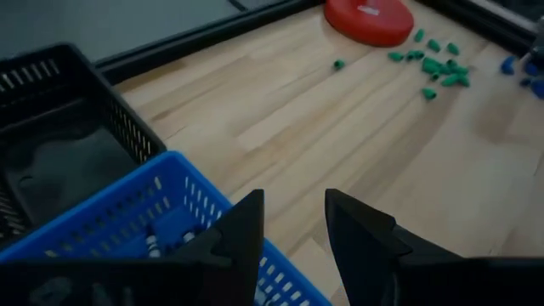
The estimated distance from the surface at (384, 144) to the surface at (469, 218) is 10.9 centimeters.
Along the camera's viewing axis, the surface at (272, 293) is 18.7 centimeters out.
Out of the surface at (25, 236) and the surface at (384, 144), closest to the camera is the surface at (25, 236).
Seen from the camera, the surface at (367, 189) lies at a depth of 27.1 centimeters.
For the surface at (87, 196) versus the surface at (467, 182), the deeper object is the surface at (467, 182).
The z-distance from the camera to the surface at (469, 218) is 27.2 centimeters.
